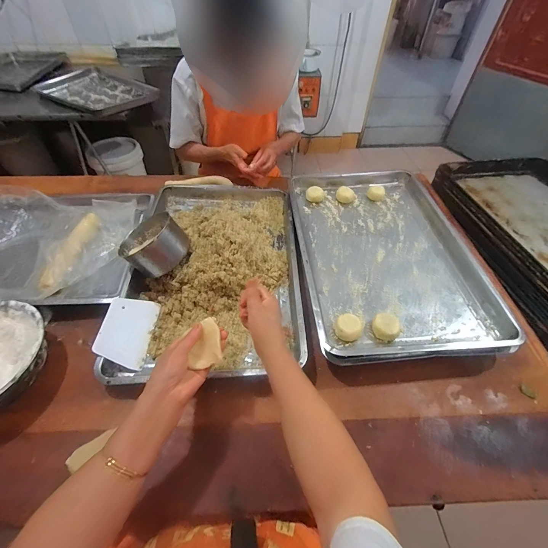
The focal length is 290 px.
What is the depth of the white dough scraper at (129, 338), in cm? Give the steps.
Edges: (139, 299), (118, 364)
True size ≈ 14.1 cm
Apparent size = √((139 - 118)² + (364 - 299)²) = 68 px
Distance from the camera = focal length · true size / apparent size = 290 · 14.1 / 68 = 60.1 cm
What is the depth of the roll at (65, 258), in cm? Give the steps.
Edges: (94, 213), (43, 291)
True size ≈ 23.9 cm
Apparent size = √((94 - 43)² + (291 - 213)²) = 93 px
Distance from the camera = focal length · true size / apparent size = 290 · 23.9 / 93 = 74.5 cm
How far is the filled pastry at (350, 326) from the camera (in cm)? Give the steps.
Edges: (333, 327), (363, 327)
True size ≈ 6.1 cm
Apparent size = 363 - 333 = 30 px
Distance from the camera = focal length · true size / apparent size = 290 · 6.1 / 30 = 59.0 cm
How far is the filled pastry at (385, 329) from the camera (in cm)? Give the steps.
Edges: (386, 312), (386, 342)
True size ≈ 6.1 cm
Apparent size = 342 - 312 = 30 px
Distance from the camera = focal length · true size / apparent size = 290 · 6.1 / 30 = 59.0 cm
